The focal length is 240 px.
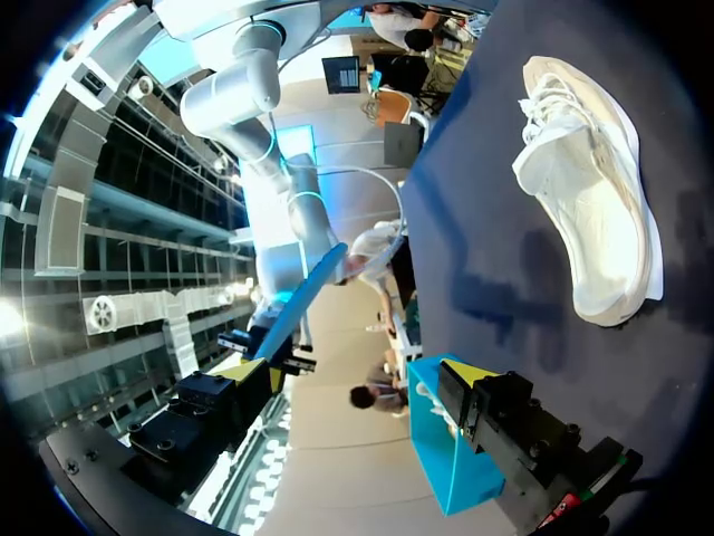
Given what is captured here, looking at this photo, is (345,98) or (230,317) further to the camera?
(230,317)

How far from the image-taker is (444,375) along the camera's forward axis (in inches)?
3.60

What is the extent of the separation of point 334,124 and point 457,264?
7.248 feet

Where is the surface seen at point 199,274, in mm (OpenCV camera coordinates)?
(-4314, 15, 5520)

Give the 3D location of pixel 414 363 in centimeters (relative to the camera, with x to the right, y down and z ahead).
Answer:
(17.2, 26.0, 63.3)

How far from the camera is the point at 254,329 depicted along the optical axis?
0.966ft

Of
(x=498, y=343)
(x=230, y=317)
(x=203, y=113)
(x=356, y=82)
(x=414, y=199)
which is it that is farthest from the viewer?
(x=230, y=317)

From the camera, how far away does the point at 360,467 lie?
5.368ft

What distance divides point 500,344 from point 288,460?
235.1cm

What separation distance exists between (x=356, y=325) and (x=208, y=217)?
19.374 feet

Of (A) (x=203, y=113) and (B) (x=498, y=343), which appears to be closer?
(A) (x=203, y=113)

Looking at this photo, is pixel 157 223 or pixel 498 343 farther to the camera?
pixel 157 223

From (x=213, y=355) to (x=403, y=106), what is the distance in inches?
278.65

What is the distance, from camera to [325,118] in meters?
2.10

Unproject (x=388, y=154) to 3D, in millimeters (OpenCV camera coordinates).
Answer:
(229, -804, 1444)

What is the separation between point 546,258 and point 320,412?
260.8 centimetres

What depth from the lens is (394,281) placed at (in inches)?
81.08

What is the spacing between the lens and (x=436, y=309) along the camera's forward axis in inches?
29.71

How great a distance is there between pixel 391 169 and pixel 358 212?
0.55 metres

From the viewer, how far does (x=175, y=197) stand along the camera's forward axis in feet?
14.68

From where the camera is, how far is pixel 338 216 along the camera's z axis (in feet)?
7.08

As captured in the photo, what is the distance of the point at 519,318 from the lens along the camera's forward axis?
332 millimetres

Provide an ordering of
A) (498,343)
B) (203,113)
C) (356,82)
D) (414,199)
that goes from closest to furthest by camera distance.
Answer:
(203,113) → (498,343) → (414,199) → (356,82)
